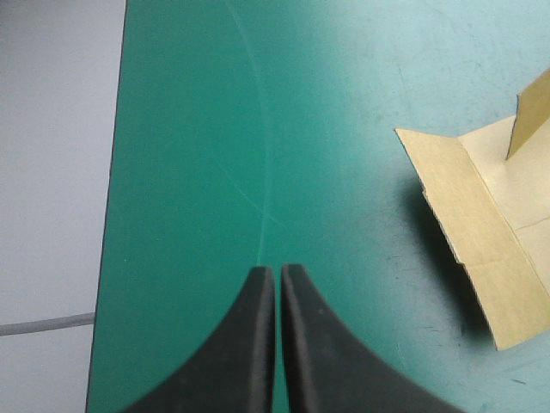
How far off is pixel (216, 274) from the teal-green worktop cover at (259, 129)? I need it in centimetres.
16.2
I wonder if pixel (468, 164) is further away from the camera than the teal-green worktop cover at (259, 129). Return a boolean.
false
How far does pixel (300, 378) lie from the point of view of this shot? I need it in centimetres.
6.9
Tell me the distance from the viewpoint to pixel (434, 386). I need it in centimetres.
33.6
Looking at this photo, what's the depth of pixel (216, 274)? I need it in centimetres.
41.6
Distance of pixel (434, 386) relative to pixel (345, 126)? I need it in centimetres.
24.8
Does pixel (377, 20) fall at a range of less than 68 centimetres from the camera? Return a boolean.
true
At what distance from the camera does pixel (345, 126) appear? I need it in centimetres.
44.0
